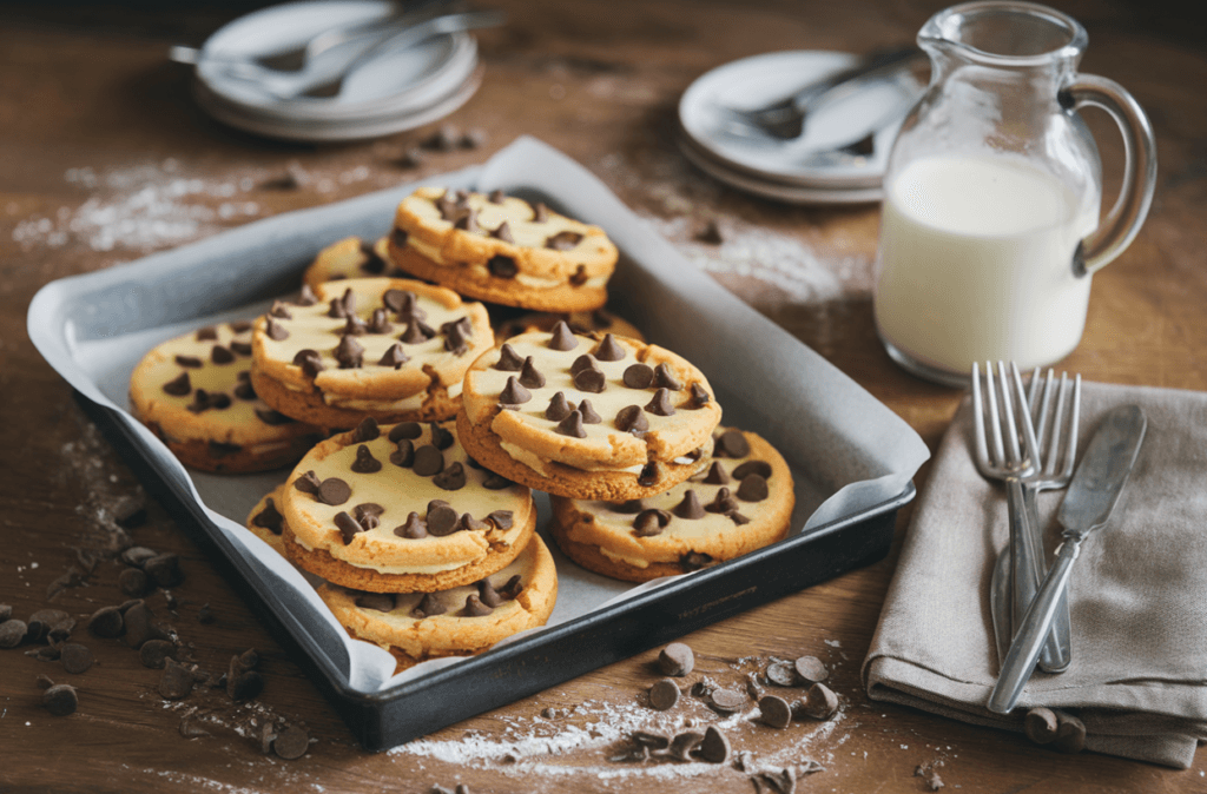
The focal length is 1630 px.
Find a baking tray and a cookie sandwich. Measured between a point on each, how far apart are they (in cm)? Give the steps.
Baking tray: at (589, 609), depth: about 65.8 cm
Cookie sandwich: at (588, 414), depth: about 65.7 cm
Gap in the image plane: about 7.9 cm
Depth gap = 65.8 - 65.7 = 0.1 cm
Distance = sqrt(gap in the image plane^2 + depth gap^2) = sqrt(7.9^2 + 0.1^2) = 7.9 cm
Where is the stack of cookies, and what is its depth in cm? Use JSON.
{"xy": [463, 425], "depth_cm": 67.5}
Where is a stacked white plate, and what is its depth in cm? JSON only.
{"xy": [806, 152], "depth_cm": 96.5}
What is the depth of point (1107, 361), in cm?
81.1
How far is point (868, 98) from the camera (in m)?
1.018
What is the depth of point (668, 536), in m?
0.666
